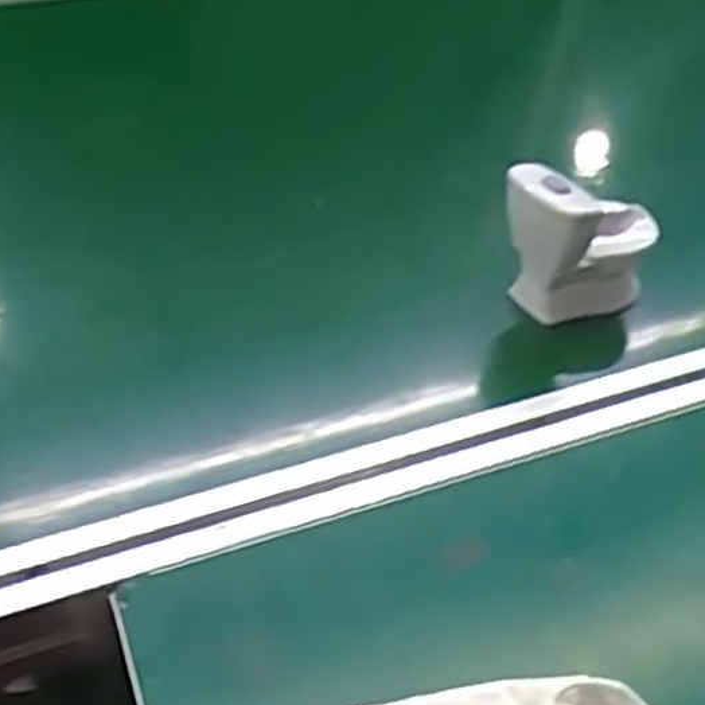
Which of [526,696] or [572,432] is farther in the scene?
[572,432]

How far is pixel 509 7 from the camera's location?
4.134 ft

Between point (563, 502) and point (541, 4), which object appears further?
point (541, 4)

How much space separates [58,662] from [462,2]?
3.327 ft

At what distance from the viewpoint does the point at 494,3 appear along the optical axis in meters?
1.246

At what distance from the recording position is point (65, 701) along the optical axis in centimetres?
78.7

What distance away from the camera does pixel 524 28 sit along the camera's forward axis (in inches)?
51.95

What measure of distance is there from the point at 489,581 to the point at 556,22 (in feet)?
3.274

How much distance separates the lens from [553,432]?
20.76 inches

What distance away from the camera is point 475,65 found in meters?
1.330

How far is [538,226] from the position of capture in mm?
572

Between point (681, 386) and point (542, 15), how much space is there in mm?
903

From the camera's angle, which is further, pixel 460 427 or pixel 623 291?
pixel 623 291

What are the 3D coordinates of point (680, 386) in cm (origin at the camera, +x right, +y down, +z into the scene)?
(19.4, 2.0, 54.9)

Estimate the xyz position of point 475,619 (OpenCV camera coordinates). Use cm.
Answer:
(8.0, 17.3, 59.8)

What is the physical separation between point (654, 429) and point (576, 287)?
106 mm

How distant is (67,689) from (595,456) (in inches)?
20.29

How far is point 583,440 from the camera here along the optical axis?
526mm

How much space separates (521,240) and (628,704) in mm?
294

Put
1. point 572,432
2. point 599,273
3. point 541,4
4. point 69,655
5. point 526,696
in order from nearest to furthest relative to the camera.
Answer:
point 526,696, point 69,655, point 572,432, point 599,273, point 541,4

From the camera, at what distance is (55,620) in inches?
16.76

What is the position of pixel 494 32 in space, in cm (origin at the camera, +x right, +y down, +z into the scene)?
(19.7, -44.3, 128.0)

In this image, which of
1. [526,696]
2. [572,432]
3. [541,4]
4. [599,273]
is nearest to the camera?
[526,696]
